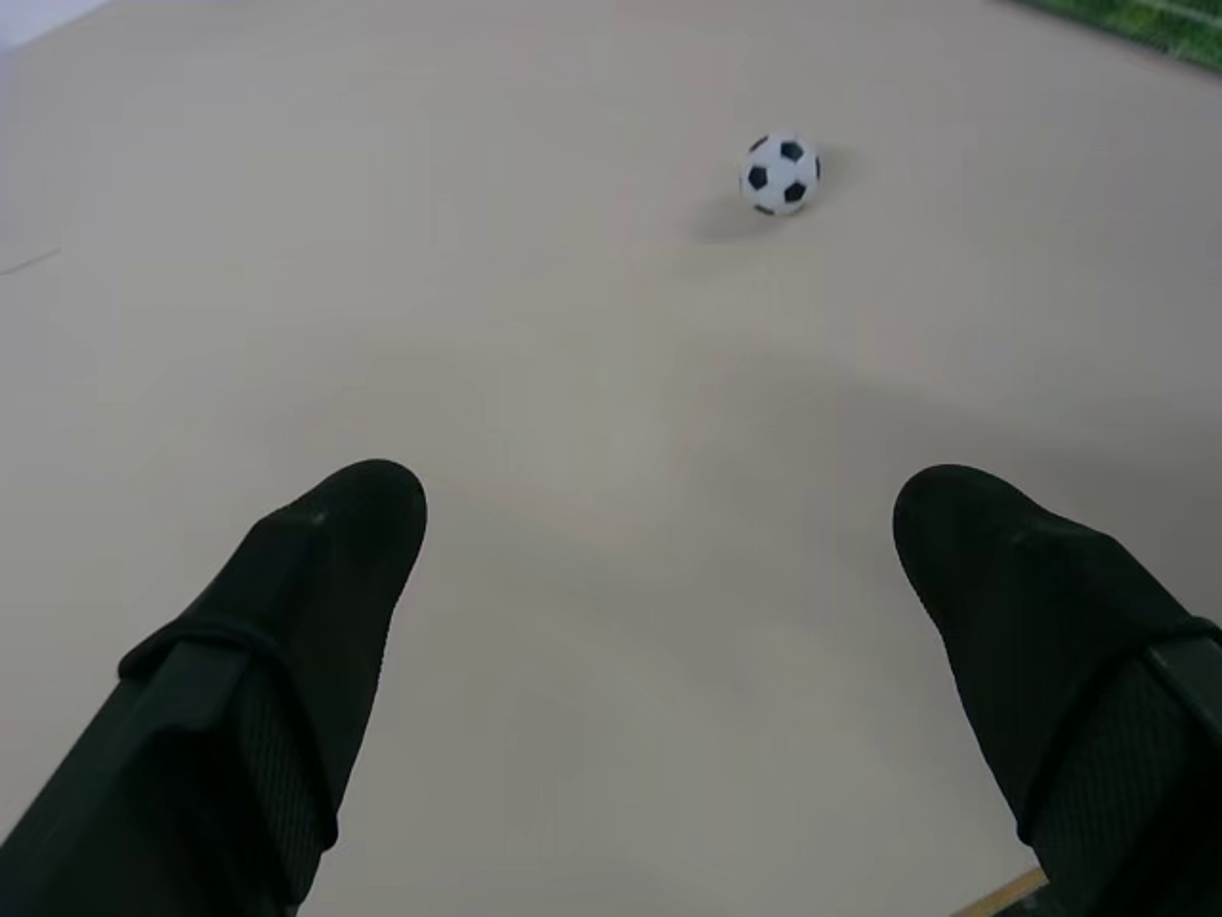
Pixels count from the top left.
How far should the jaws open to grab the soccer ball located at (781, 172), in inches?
Around 1 in
